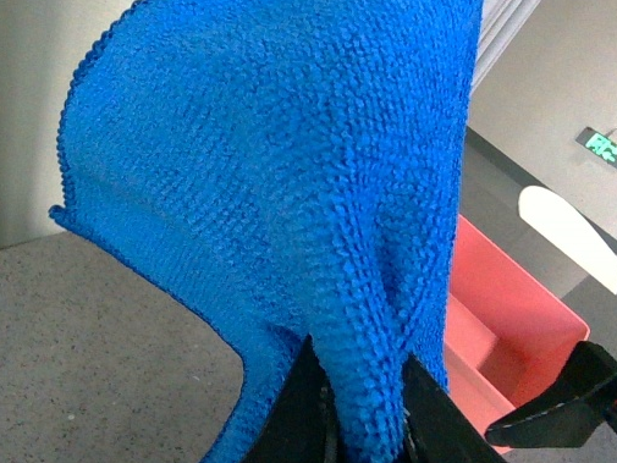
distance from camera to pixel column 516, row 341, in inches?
26.8in
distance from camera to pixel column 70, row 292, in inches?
18.4in
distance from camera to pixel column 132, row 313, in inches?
18.9in
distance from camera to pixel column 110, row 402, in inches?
15.8in
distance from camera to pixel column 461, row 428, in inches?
2.7in
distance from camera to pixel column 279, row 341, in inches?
4.1in
